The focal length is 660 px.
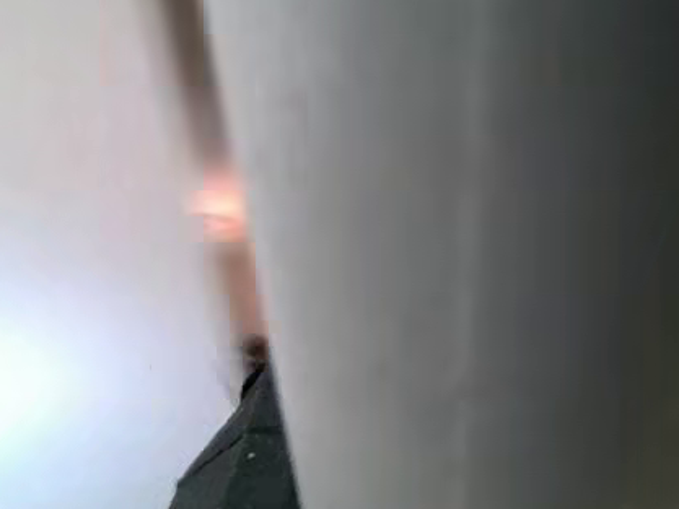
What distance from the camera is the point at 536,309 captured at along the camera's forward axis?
4.6cm

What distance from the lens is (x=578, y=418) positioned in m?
0.049

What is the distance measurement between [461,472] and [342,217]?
0.077 ft

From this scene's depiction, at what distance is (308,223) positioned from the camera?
53 millimetres

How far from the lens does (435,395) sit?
5.2cm

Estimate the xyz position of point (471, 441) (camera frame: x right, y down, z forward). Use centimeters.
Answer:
(1.1, 1.5, 5.2)

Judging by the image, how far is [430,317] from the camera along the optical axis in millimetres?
49

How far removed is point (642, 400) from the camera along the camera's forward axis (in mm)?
48

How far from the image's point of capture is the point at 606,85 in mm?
42

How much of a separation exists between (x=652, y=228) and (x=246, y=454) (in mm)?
47

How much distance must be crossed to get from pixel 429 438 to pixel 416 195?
0.068 ft

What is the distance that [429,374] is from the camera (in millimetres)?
51

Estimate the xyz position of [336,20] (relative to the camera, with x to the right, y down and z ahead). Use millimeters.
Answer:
(0, -16, 46)

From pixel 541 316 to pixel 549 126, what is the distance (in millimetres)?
13

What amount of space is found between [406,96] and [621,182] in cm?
1.6

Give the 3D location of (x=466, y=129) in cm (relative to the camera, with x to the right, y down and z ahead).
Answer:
(0.9, -0.8, 4.4)

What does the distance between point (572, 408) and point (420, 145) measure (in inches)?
0.91

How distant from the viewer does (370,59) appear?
0.046m
